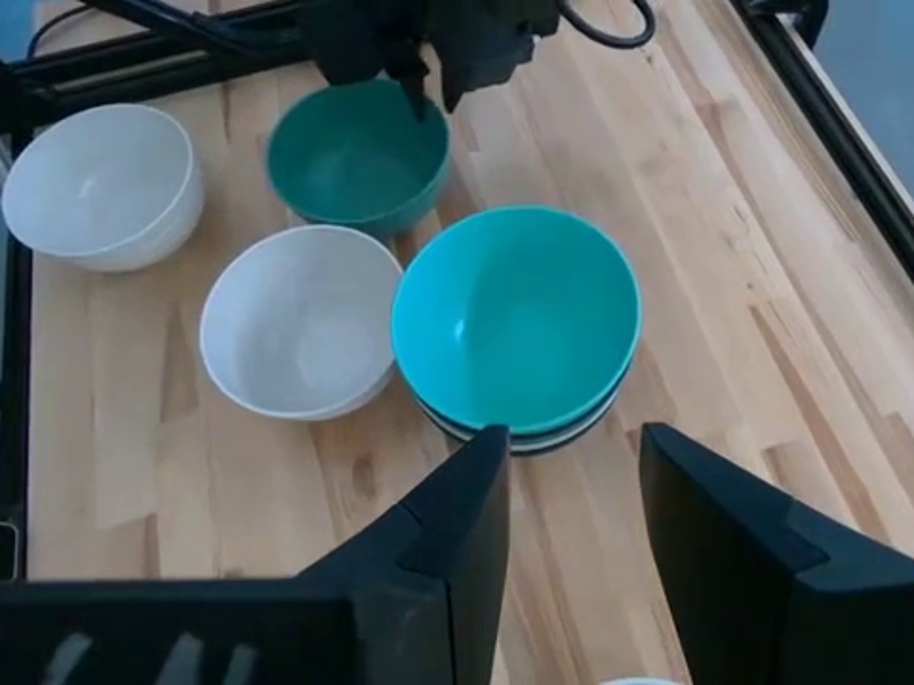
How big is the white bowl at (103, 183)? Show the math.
Actual size ≈ 15.6 cm
Edges: (4, 187), (202, 187)
Apparent size = 202 − 4 = 198 px
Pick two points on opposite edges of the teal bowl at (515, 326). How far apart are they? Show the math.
Actual size ≈ 14.5 cm
Edges: (393, 321), (640, 321)
Apparent size = 640 − 393 = 247 px
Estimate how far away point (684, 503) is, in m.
0.084
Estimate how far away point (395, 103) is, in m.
0.544
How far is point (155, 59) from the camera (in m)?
0.646
